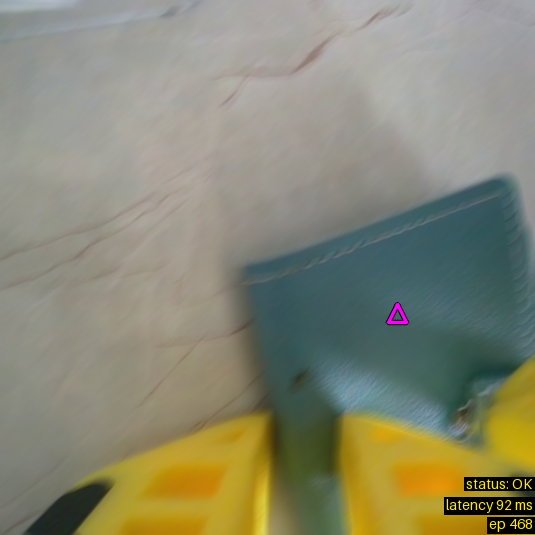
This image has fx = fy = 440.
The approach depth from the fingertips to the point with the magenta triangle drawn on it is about 12 millimeters.
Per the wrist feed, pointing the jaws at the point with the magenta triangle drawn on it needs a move up.
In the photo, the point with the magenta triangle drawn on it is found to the right of the gripper.
